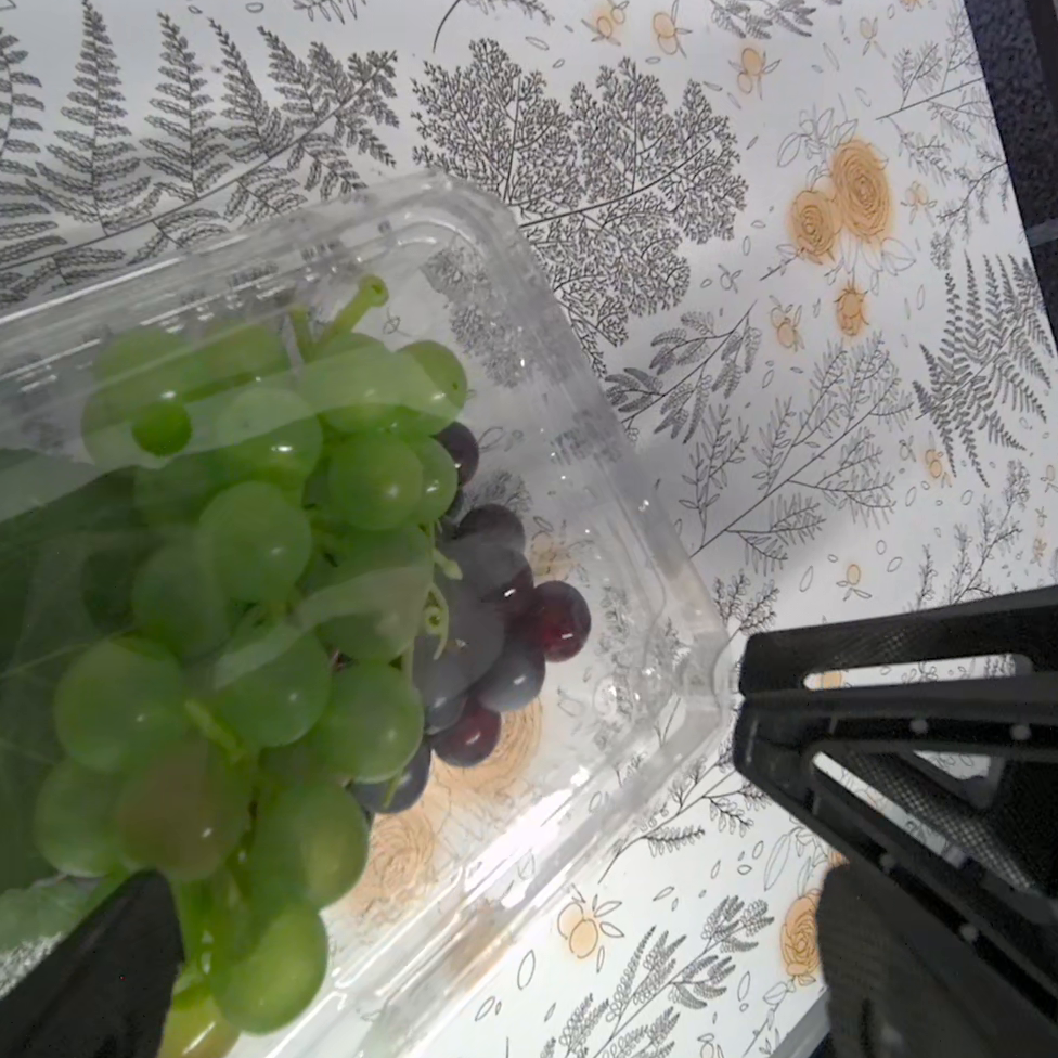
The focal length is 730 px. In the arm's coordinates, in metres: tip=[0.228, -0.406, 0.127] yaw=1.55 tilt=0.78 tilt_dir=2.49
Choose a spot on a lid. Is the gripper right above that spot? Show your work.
Lid: at (425, 242)
Going straight down, the gripper lands at: (273, 749)
Gap right in the image ≈ 0.039 m
Gap up in the image ≈ 0.136 m
Image right, in the arm's axes = (cos(yaw), sin(yaw)) = (cos(1.55), sin(1.55)) = (0.021, 1.000)
Image up, in the arm's axes = (-sin(yaw), cos(yaw)) = (-1.000, 0.021)
Move = gap right · image right + gap up · image up = 0.039 · (0.021, 1.000) + 0.136 · (-1.000, 0.021) = (-0.135, 0.042) m
New position = tip + move = (0.228, -0.406) + (-0.135, 0.042) = (0.093, -0.364) m
Distance to move = √((-0.135)² + 0.042²) = 0.141 m
Lined up (within 0.02 m)? 0.141 ≥ 0.02, so no
